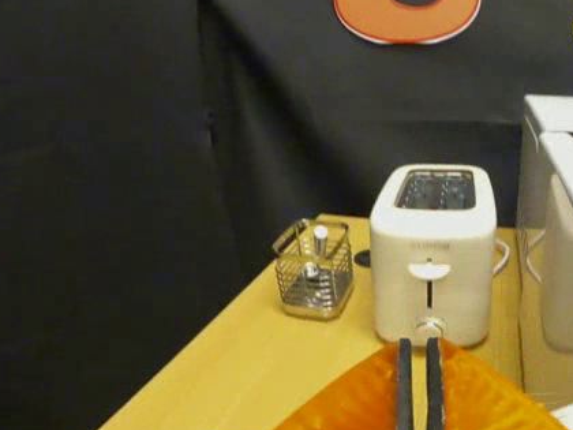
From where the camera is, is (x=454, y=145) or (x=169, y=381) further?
(x=454, y=145)

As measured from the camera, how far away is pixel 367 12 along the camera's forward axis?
65.3cm

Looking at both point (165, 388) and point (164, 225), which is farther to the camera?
point (164, 225)

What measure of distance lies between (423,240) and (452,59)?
451mm

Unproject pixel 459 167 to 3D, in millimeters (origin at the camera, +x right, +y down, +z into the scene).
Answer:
(202, -63, 481)

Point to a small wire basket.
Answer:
(315,269)

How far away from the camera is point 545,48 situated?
0.570m

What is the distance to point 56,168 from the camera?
0.614 meters

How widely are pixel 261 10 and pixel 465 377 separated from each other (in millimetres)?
764

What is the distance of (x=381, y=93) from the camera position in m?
0.690

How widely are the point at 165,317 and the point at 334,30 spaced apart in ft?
2.184

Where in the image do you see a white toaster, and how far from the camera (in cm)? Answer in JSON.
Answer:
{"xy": [434, 250], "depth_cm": 34.6}

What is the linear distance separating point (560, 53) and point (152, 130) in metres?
0.709

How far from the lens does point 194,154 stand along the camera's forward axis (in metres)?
0.790

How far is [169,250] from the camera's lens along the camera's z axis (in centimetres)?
79.2

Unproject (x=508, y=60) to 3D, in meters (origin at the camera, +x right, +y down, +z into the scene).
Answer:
(0.351, -0.286, 0.600)

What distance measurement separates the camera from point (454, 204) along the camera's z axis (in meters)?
0.385

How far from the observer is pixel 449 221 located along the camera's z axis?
1.150ft

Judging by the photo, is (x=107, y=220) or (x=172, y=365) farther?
(x=107, y=220)
